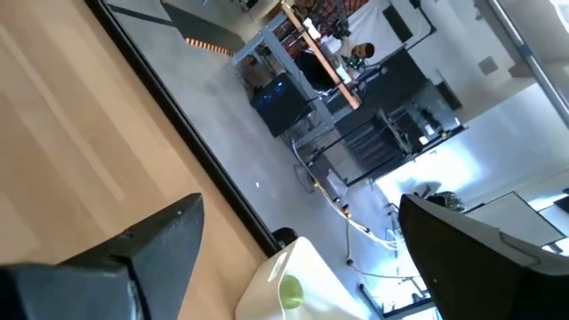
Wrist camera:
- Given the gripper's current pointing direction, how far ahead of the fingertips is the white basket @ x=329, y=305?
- 0.246 metres
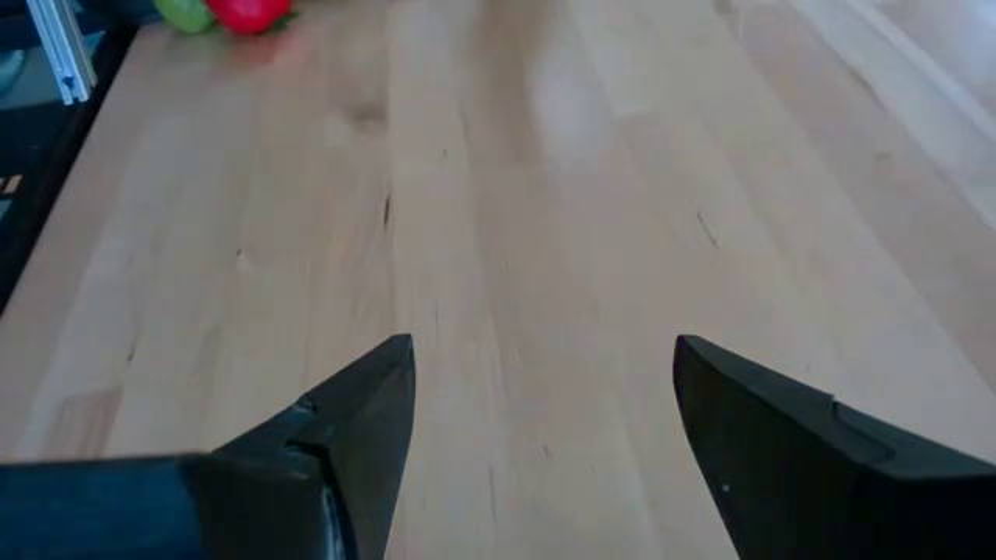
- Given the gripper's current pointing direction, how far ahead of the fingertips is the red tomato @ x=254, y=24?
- 0.366 metres
